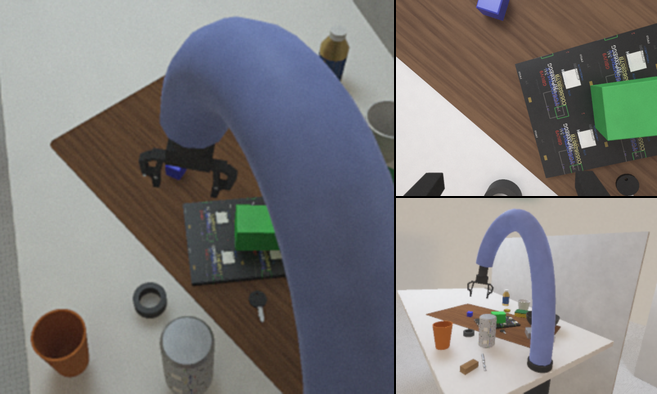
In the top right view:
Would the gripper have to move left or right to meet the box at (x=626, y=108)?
right
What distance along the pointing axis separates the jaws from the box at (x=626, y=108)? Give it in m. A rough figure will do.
0.08
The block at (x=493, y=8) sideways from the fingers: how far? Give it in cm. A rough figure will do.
left 3
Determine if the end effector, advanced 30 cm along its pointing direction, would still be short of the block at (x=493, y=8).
No
